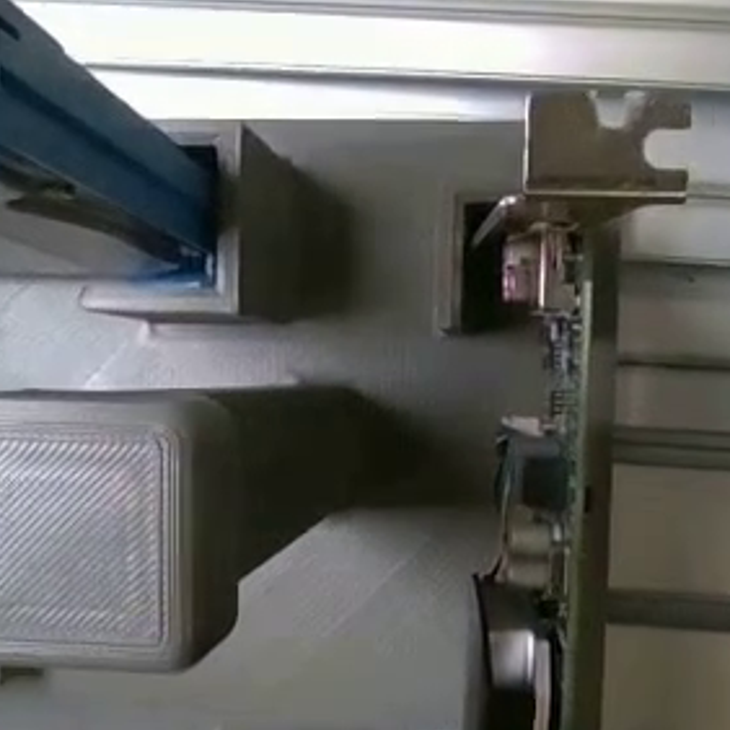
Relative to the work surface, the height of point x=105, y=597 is fourteen centimetres.
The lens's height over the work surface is twenty-four centimetres.
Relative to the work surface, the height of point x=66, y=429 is fourteen centimetres.
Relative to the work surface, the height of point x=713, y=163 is zero centimetres.
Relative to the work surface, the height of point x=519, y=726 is eight centimetres.
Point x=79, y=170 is ten centimetres above the work surface.
